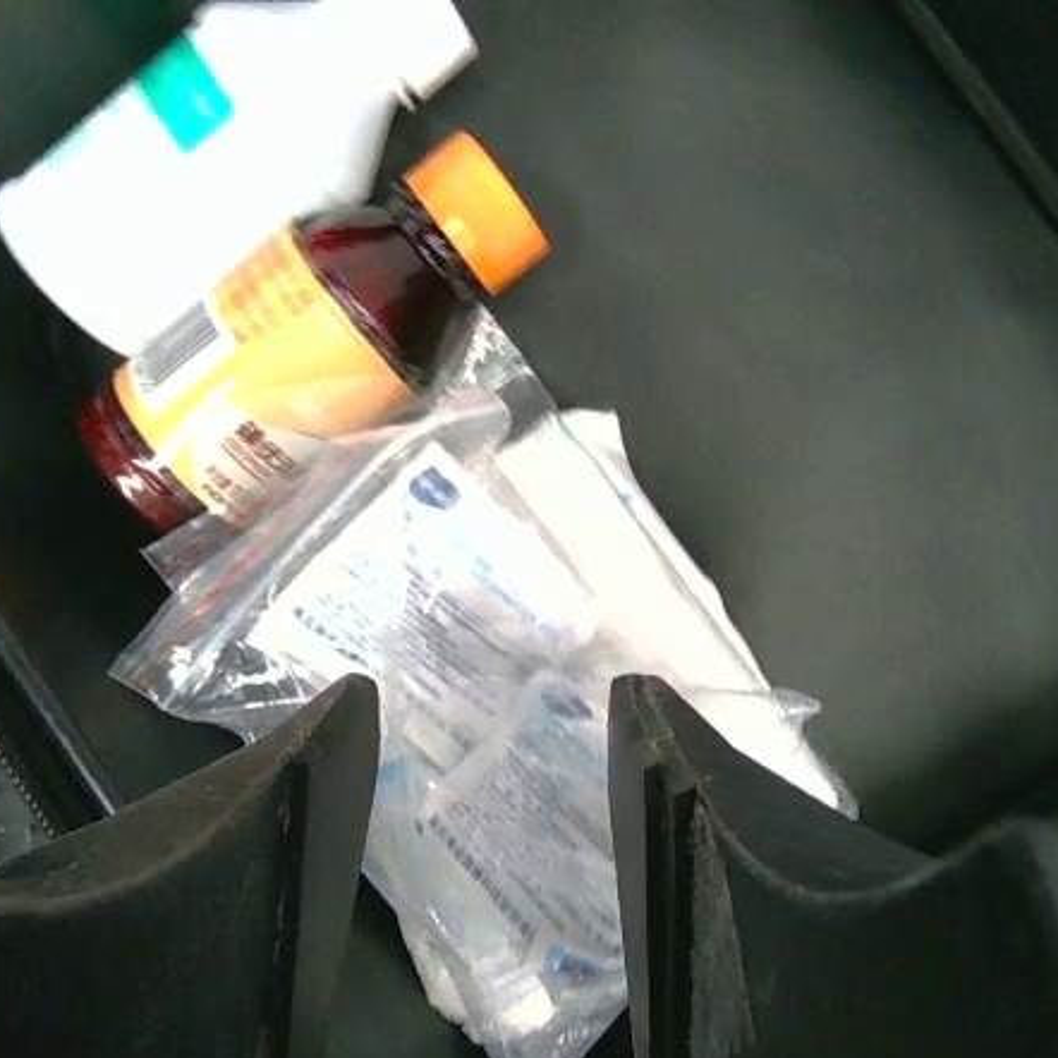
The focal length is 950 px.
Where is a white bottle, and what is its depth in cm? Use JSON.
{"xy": [250, 130], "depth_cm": 18.0}
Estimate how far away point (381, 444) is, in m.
0.190
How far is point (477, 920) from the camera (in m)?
0.174
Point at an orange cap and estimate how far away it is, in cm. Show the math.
Position in the image: (470, 197)
Edges: (433, 152), (525, 271)
Apparent span = √((525 - 433)² + (271 - 152)²) = 150 px
Physical span ≈ 2.9 cm
Depth = focal length · physical span / apparent span = 950 · 2.9 / 150 = 18.4 cm
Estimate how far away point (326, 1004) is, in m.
0.106
